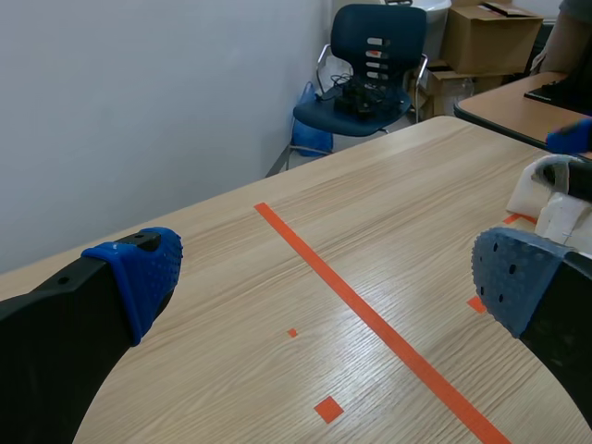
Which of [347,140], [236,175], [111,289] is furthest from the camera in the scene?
[347,140]

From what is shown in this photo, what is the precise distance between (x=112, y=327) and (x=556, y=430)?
38.3 centimetres

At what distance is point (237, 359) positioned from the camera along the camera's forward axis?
378mm

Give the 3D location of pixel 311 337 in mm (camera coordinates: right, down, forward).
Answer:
(13, 118, 396)

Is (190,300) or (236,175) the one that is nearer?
(190,300)

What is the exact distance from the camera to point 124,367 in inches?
14.76

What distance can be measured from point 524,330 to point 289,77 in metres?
1.964

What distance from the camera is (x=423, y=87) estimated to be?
2.374 m

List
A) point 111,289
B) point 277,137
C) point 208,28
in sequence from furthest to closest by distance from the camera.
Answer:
point 277,137
point 208,28
point 111,289

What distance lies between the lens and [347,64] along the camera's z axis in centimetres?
204.0

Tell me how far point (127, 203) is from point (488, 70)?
7.245ft

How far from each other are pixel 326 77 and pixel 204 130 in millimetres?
1163

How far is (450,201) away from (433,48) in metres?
2.213

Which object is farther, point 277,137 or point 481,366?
point 277,137

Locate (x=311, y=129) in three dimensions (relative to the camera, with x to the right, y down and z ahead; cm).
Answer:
(7.0, -58.1, 210.9)

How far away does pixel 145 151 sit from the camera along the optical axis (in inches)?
39.53

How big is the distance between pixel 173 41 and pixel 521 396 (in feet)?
3.632

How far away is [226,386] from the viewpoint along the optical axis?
1.167ft

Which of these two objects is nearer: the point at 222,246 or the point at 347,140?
the point at 222,246

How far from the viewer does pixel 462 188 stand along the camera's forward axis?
0.610 m

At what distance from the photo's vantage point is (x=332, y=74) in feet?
7.061

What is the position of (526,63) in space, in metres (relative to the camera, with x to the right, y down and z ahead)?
(1.375, -1.003, 2.174)

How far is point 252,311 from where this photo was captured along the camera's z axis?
16.76 inches
